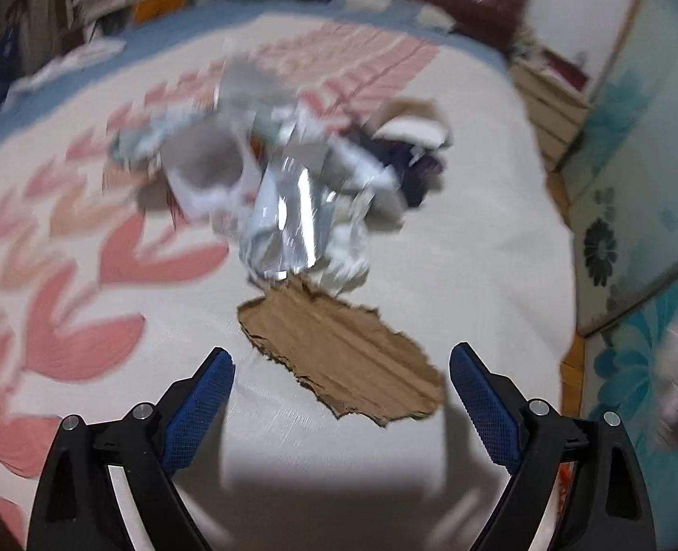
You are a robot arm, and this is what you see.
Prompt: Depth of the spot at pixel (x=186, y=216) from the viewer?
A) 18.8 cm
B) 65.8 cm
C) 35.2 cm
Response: A

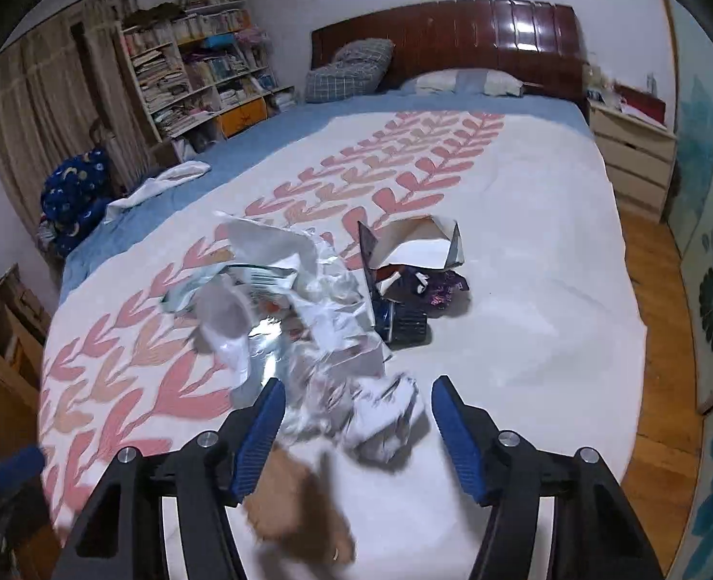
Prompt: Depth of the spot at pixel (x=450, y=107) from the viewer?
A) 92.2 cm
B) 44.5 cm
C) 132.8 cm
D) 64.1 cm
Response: A

